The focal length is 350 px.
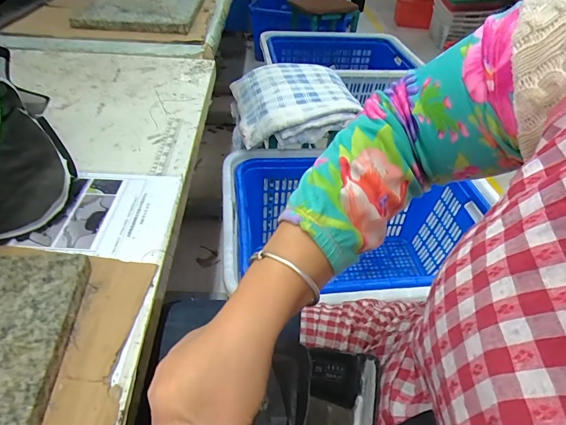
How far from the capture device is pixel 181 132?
1.887ft

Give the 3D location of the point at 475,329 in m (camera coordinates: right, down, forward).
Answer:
(0.082, 0.049, 0.152)

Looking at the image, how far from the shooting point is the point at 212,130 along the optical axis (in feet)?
6.461

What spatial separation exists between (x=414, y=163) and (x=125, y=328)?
11.77 inches

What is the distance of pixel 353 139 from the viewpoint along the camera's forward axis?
29.4 centimetres

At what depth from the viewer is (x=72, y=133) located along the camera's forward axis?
546 millimetres

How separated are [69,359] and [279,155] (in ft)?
3.021

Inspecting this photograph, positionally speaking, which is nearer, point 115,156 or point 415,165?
point 415,165

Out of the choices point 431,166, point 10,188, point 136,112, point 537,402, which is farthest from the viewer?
point 136,112

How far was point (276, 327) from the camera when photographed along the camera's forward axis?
24.1 cm

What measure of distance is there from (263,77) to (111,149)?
83.8 centimetres

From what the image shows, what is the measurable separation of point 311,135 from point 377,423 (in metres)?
0.938

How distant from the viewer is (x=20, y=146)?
17.48 inches

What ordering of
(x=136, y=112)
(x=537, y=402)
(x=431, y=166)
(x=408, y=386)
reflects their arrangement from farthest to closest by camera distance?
(x=136, y=112) > (x=431, y=166) > (x=408, y=386) > (x=537, y=402)

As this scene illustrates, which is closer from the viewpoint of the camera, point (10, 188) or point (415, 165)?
point (415, 165)

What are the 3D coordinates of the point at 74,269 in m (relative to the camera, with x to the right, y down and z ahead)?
(-0.206, 0.056, 0.339)

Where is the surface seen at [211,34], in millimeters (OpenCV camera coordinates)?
(-195, -483, 927)

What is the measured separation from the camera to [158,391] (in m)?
0.235

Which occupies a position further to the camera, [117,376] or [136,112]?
[136,112]

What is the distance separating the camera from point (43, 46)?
2.557ft

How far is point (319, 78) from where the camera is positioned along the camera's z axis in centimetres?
126.9

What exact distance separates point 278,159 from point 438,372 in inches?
39.66

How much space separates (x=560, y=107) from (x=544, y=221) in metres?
0.080
